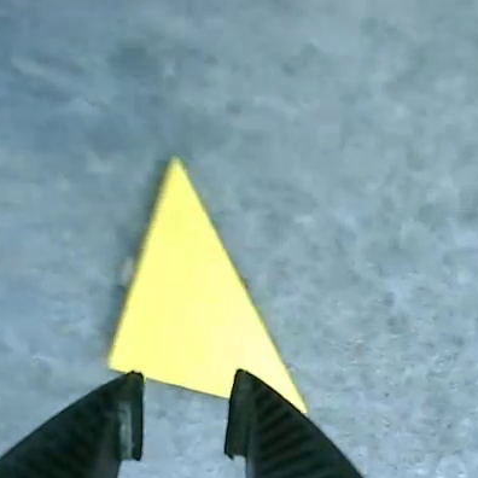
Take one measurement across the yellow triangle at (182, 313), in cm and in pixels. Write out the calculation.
Real size: about 4.7 cm
Endpoints: (110, 350), (241, 283)
Size in the image = sqrt((241 - 110)^2 + (350 - 283)^2) = 147 px
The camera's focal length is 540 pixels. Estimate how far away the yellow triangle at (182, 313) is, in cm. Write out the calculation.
Depth = focal length * real size / size in the image = 540 * 4.7 / 147 = 17.3 cm
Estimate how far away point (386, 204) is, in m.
0.16
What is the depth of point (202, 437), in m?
0.20
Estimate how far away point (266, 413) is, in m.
0.11
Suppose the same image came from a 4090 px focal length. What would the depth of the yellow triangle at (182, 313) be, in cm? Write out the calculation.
Depth = focal length * real size / size in the image = 4090 * 4.7 / 147 = 130.8 cm
